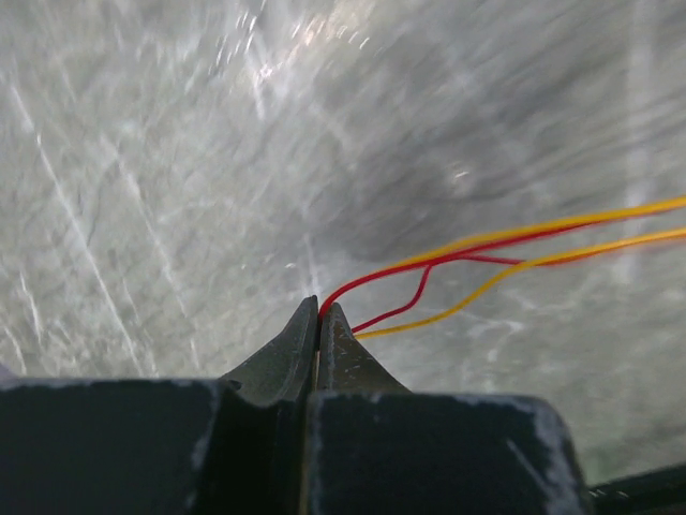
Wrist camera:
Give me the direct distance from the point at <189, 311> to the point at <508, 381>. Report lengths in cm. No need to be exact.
16 cm
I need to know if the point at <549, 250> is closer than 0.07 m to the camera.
No
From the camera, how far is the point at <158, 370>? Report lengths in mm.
227 mm
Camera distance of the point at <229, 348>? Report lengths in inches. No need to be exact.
8 in
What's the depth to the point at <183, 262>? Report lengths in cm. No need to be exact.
19 cm
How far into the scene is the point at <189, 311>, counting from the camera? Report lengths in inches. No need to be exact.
8 in
